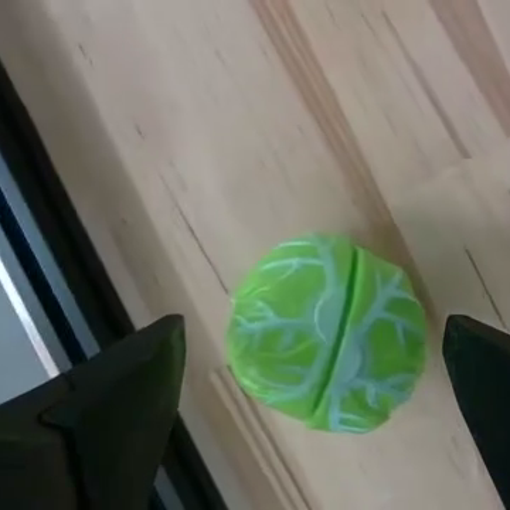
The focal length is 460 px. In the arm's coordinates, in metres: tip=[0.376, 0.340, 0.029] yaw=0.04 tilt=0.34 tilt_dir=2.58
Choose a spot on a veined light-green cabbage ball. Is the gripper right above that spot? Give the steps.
Veined light-green cabbage ball: at (326, 332)
Where the gripper would land: (326, 339)
Offset right in the image ≈ 0.001 m
Offset up in the image ≈ 0.003 m
Image right, in the arm's axes = (cos(yaw), sin(yaw)) = (cos(0.04), sin(0.04)) = (0.999, 0.040)
Image up, in the arm's axes = (-sin(yaw), cos(yaw)) = (-0.040, 0.999)
Move = offset right × image right + offset up × image up = 0.001 × (0.999, 0.040) + 0.003 × (-0.040, 0.999) = (0.001, 0.003) m
New position = tip + move = (0.376, 0.340) + (0.001, 0.003) = (0.377, 0.343) m
Distance to move = √(0.001² + 0.003²) = 0.003 m
Lined up (within 0.02 m)? 0.003 < 0.02, so yes
